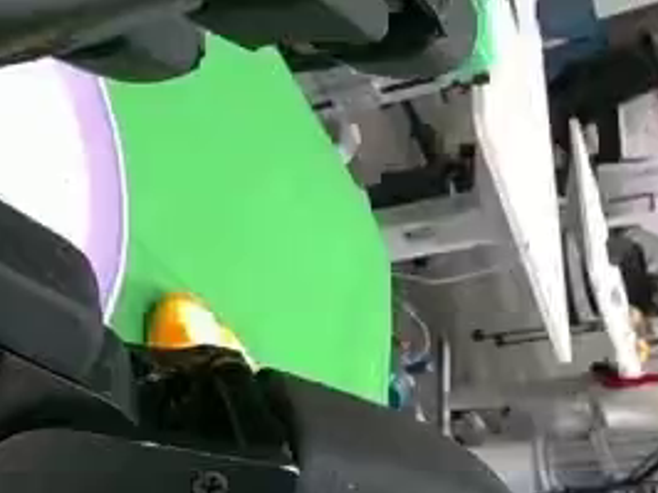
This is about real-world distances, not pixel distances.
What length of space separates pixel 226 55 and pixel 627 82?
2789mm

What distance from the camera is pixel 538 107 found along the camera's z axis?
1.691m

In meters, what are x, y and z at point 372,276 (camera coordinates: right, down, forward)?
(0.036, 0.026, 0.846)

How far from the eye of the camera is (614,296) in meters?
2.935

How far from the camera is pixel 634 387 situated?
2847mm

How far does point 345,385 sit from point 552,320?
842 millimetres

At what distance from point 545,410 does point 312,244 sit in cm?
243.5

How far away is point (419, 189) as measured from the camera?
331.1cm

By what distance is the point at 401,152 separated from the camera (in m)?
3.547

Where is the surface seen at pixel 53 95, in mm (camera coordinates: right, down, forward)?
(-124, -68, 432)

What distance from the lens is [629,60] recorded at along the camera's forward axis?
3236mm

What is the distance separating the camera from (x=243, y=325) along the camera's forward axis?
1.936ft

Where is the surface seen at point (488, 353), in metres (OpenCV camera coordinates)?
(0.729, 0.492, 4.550)

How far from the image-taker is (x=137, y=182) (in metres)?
0.507

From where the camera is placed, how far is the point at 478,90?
1.189 metres
